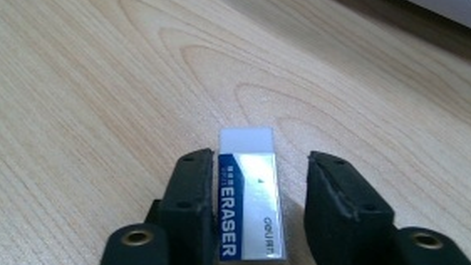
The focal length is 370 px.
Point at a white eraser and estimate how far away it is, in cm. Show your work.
Pixel: (250, 198)
Opposite edges: (218, 199), (279, 199)
Size in the image = 279 − 218 = 61 px
Actual size ≈ 1.5 cm
Distance = focal length × actual size ÷ size in the image = 370 × 1.5 ÷ 61 = 9.1 cm
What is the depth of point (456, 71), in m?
0.141
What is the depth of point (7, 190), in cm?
11.6
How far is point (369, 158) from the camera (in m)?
0.122
